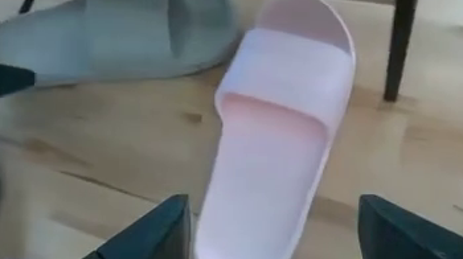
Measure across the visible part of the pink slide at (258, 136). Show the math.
Actual span ≈ 9.0 cm
Edge pixels: (221, 123), (326, 161)
Span in the image = √((326 - 221)² + (161 - 123)²) = 112 px
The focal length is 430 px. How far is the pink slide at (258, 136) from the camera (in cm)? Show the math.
Depth = focal length · actual span / span in the image = 430 · 9.0 / 112 = 34.6 cm
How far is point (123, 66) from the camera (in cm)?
40.1
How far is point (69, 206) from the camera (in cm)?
39.8
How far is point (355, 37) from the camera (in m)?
0.39
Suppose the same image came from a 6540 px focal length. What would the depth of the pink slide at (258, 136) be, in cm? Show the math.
Depth = focal length · actual span / span in the image = 6540 · 9.0 / 112 = 525.5 cm
